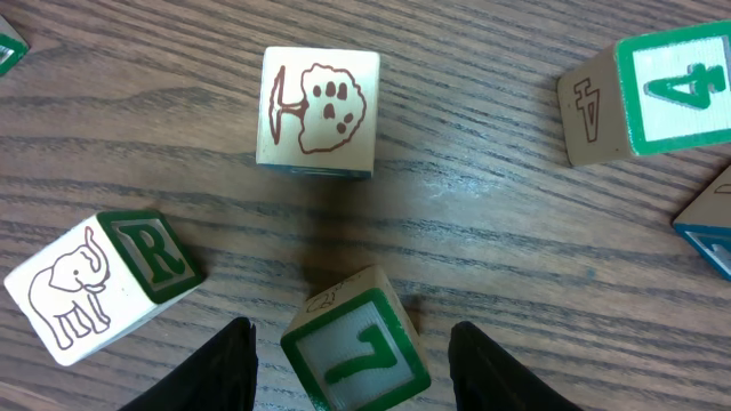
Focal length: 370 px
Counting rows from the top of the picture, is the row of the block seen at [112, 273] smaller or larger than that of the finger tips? Smaller.
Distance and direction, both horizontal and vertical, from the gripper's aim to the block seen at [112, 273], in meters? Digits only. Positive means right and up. [-0.06, +0.02]
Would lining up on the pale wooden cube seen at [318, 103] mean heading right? No.
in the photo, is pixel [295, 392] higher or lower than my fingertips Lower.
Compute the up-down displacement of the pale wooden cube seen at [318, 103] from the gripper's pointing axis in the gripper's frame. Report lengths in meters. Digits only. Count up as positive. +0.06
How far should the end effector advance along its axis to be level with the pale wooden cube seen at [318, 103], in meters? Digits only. 0.02
